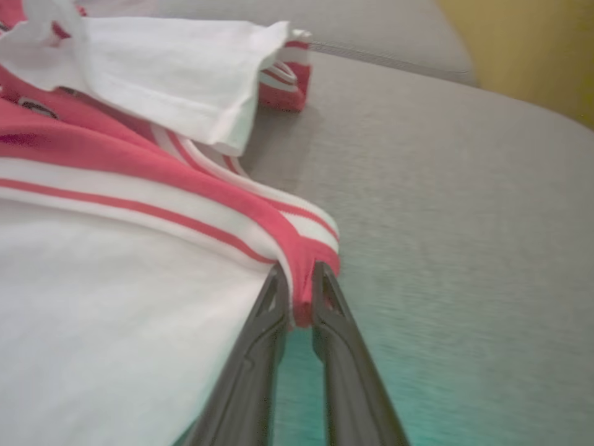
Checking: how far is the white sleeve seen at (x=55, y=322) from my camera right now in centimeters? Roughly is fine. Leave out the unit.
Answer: 10
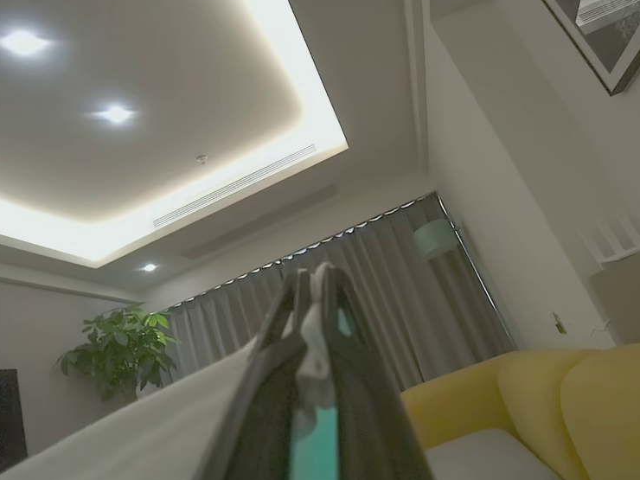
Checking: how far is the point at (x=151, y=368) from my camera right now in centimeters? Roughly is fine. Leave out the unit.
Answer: 310
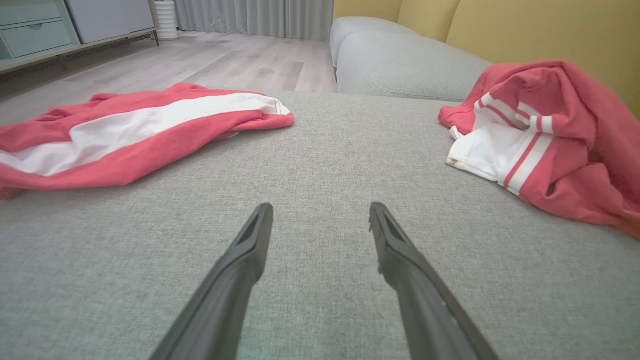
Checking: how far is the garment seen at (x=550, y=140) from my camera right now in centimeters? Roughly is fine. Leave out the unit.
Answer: 19
